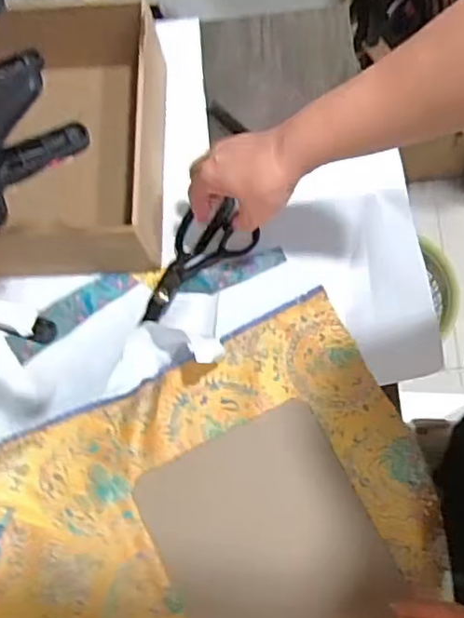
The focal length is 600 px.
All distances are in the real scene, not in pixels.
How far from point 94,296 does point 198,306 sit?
110 millimetres

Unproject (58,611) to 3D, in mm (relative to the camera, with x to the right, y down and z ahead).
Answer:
(-150, 263, 503)

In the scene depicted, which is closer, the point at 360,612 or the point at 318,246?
the point at 360,612

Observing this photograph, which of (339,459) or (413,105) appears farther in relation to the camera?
(339,459)

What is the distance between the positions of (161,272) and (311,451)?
0.24m

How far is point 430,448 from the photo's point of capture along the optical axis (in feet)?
3.82

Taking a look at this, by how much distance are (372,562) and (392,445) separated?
0.374ft

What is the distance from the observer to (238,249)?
627 millimetres

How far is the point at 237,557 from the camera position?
0.56 m

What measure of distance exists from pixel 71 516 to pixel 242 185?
335 mm

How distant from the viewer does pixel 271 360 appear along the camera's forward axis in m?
0.60

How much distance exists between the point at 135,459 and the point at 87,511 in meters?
0.07

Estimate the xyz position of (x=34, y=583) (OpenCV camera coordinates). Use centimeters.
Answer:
(-17.1, 23.8, 50.9)

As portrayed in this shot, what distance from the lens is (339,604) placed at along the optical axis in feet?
1.73

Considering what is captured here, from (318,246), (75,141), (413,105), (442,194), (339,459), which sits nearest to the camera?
(413,105)

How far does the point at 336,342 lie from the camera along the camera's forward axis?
59.7 cm

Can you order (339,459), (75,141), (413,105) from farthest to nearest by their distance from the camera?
(339,459), (75,141), (413,105)

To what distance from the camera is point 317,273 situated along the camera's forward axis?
0.63m

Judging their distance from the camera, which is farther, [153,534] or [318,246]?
[318,246]

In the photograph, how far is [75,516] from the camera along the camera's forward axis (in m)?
0.55

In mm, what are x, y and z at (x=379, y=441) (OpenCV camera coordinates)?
(143, 129, 561)

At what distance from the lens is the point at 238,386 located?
59.7 centimetres

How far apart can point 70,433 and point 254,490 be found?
0.18 metres
